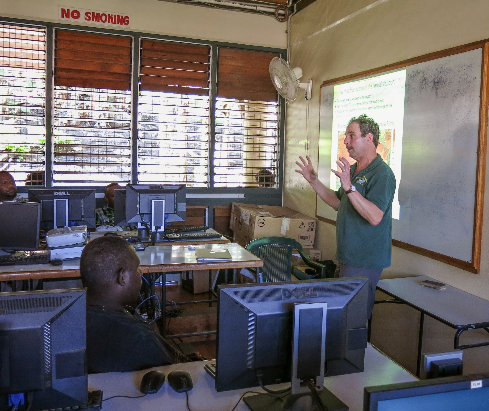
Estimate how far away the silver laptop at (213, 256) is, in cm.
309.8
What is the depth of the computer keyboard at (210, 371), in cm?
158.6
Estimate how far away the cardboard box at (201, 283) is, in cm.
459.0
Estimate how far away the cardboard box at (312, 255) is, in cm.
440.2
